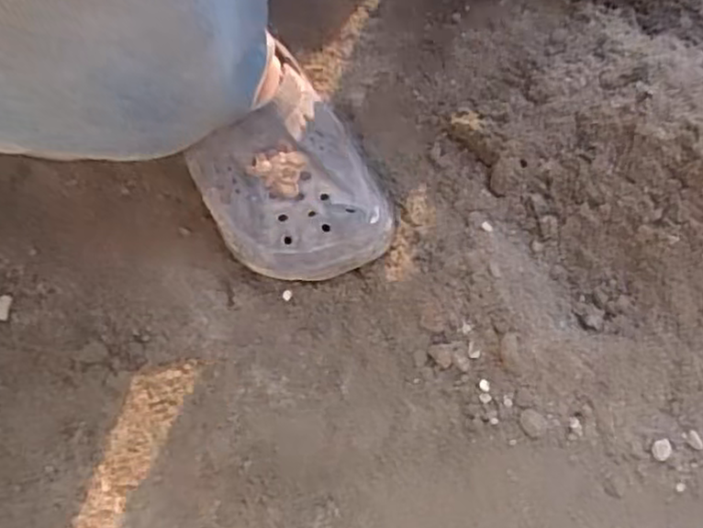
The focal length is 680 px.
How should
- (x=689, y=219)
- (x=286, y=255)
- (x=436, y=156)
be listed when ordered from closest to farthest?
(x=689, y=219) < (x=286, y=255) < (x=436, y=156)

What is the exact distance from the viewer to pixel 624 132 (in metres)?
0.467

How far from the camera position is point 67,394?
510 millimetres

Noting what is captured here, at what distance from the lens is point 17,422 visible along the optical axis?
19.79 inches

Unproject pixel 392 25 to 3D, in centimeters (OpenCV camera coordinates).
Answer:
(4.4, -20.8, 62.7)

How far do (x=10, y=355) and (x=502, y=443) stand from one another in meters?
0.334

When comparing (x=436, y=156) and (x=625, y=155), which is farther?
(x=436, y=156)

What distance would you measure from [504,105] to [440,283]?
6.58 inches

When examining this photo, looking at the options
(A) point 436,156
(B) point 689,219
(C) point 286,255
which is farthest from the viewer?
(A) point 436,156

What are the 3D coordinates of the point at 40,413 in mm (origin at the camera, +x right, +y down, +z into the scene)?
(-192, 101, 504)

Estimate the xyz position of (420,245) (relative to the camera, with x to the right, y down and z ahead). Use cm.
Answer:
(5.7, -1.3, 52.1)

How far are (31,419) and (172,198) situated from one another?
0.598ft

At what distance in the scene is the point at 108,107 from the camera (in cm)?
18.9

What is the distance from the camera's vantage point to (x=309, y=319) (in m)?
0.512

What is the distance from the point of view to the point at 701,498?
15.72 inches

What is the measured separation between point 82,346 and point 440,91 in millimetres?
331

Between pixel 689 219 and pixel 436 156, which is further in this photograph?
pixel 436 156

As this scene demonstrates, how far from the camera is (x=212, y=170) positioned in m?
0.535

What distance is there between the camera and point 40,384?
0.514m

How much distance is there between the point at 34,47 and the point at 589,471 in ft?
1.256

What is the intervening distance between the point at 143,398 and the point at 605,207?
1.139 feet

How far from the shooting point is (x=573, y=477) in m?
0.424
